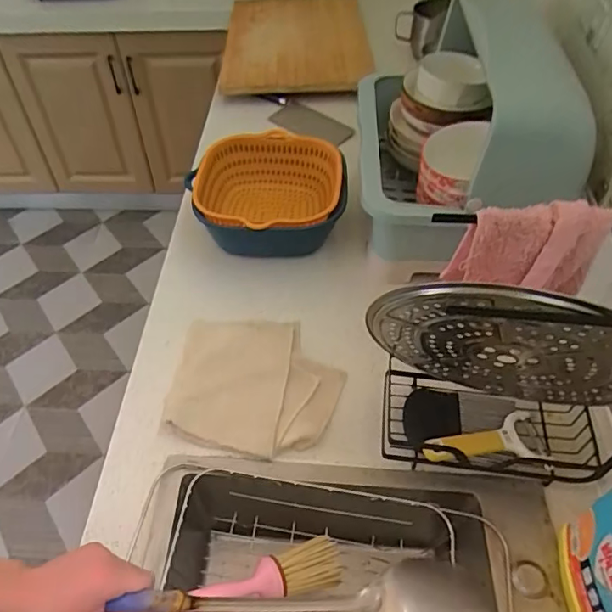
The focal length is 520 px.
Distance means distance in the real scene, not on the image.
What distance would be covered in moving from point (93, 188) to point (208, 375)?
184.4cm

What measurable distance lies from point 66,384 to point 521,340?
1.505m

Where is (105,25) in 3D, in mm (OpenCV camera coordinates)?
(-724, -1002, 1904)

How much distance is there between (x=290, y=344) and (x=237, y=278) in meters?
0.202

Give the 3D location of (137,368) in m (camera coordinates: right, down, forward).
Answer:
(-0.236, 0.089, 0.703)

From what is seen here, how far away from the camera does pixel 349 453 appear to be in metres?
0.625

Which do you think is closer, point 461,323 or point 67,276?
point 461,323

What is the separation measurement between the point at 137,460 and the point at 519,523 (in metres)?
0.459

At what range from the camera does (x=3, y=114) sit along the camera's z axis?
214.1cm

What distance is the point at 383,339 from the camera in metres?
0.585

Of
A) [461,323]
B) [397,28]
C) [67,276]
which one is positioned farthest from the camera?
[67,276]

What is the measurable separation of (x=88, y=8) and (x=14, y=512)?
163.3 cm

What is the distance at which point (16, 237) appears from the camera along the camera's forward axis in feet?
7.474

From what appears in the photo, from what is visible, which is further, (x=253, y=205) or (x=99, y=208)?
(x=99, y=208)

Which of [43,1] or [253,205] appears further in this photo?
[43,1]

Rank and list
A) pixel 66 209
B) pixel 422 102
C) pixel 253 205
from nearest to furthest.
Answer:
1. pixel 422 102
2. pixel 253 205
3. pixel 66 209

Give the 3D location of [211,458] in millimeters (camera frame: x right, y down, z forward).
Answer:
(-117, 190, 619)

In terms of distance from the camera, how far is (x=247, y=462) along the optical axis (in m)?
0.619

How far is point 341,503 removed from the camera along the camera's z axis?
0.609m

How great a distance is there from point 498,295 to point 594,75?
1.478 feet

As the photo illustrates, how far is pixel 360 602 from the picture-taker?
0.402 meters

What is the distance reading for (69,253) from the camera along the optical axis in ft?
7.329

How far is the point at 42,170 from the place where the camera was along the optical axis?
7.097 ft
